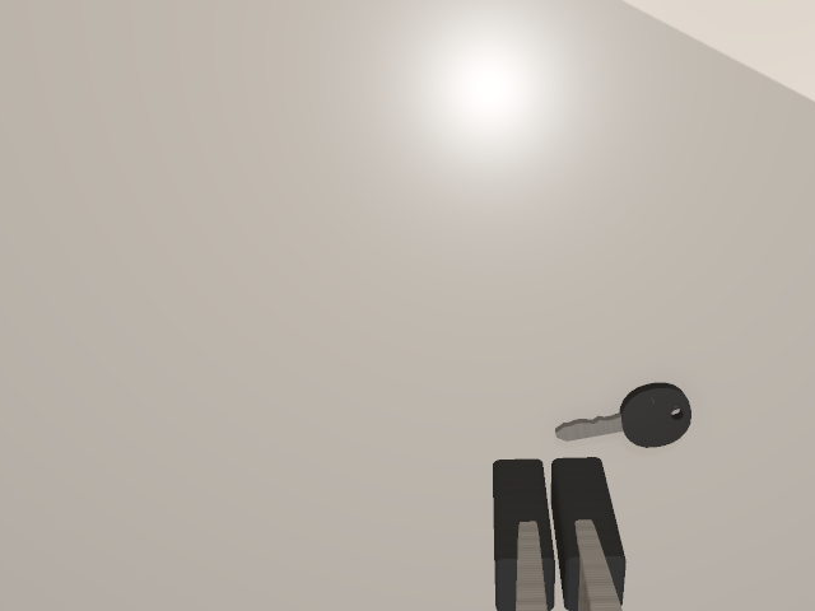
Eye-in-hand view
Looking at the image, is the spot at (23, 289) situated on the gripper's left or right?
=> left
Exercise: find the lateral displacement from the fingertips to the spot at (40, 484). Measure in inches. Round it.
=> 6 inches to the left
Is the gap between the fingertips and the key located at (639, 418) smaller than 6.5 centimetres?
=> nope
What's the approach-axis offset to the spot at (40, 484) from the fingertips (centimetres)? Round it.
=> 7 centimetres
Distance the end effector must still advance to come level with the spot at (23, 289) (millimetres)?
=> 69 millimetres
